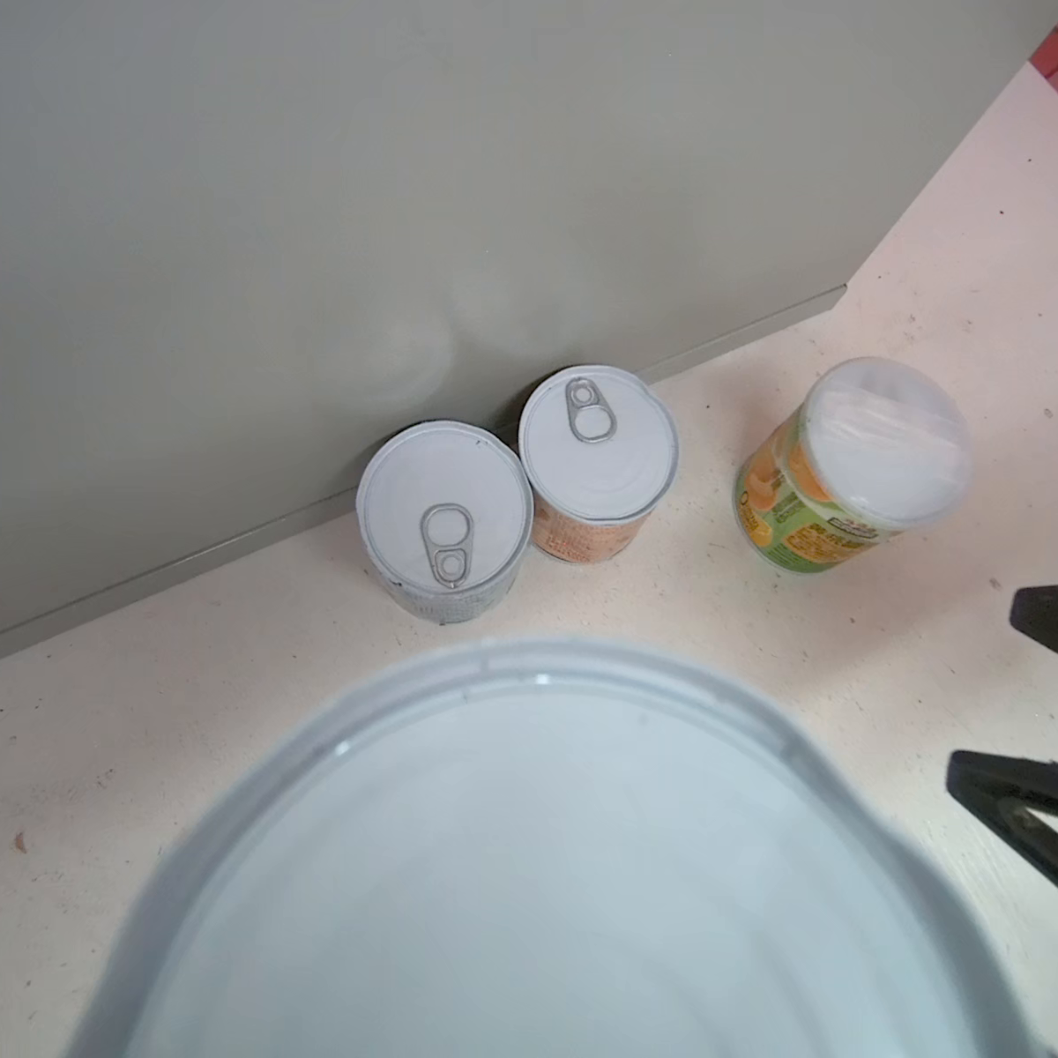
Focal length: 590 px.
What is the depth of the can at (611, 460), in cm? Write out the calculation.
True size ≈ 7.2 cm
Opposite edges: (526, 473), (678, 450)
Size in the image = √((678 - 526)² + (473 - 450)²) = 154 px
Distance from the camera = focal length · true size / size in the image = 590 · 7.2 / 154 = 27.6 cm
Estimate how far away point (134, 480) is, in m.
0.212
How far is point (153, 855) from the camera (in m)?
0.256
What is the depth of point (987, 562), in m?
0.341
